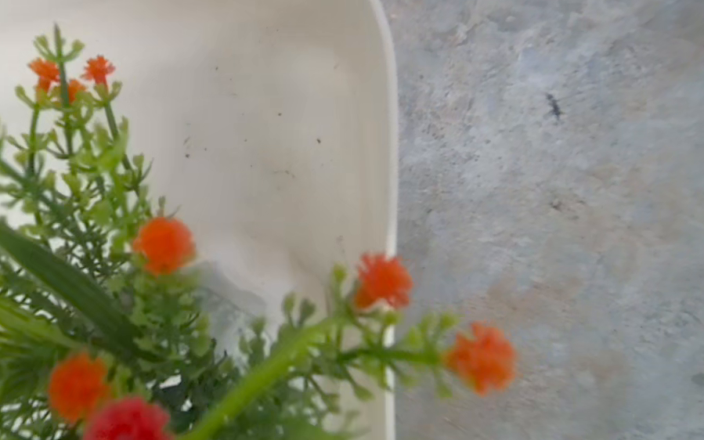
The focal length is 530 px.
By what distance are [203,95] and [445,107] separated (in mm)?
86

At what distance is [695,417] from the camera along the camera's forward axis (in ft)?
0.67

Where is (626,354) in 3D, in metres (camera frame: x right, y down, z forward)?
(0.085, 0.042, 0.203)

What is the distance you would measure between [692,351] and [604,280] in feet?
0.11

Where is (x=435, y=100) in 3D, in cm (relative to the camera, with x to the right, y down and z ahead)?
(2.5, -3.8, 20.0)

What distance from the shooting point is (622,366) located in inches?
8.01

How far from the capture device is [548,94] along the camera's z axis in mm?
201

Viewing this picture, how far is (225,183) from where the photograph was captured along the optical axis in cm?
19.6

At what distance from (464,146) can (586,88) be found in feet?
0.13

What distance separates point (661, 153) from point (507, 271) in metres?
0.06

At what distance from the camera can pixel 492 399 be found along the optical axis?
0.20 m

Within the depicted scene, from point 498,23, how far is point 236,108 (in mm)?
92

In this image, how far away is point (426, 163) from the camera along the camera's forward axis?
200 millimetres

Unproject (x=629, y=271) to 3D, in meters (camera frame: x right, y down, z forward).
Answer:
(0.085, 0.016, 0.203)

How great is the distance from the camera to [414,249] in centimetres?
20.1

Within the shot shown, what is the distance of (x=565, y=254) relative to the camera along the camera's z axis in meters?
0.20

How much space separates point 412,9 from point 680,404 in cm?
14.9

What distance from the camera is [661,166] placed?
0.20m
